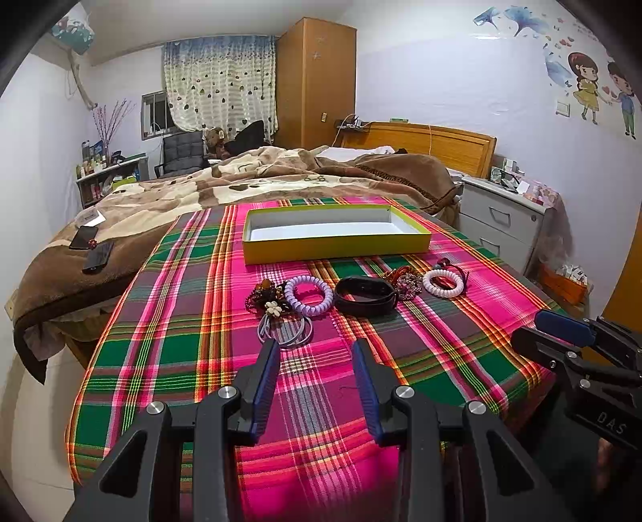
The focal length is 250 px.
Give me the depth of the plaid worktop at pixel (169,345). (in centimeters)

About 19.0 cm.

camera to the spot at (324,288) distance pls
(in centimeters)

About 26.4 cm.

Which sits in front relative to the camera, the spot at (412,105) or the spot at (308,141)?

The spot at (412,105).

Work out whether the spot at (267,212) or the spot at (381,86) is the more distant one.

The spot at (381,86).

How far would I have to move to get from the plaid worktop at pixel (169,345) to the spot at (412,105) in a straight line in centimeters?

About 199.9 cm.

Quick one: how much further out is the spot at (198,128) than the spot at (155,349) in centimeters?

About 183.3 cm.

